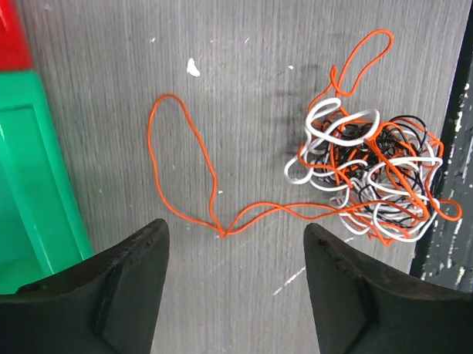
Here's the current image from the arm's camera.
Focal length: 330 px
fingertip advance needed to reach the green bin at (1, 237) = 1.1 in.
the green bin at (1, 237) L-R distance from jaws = 5.8 in left.
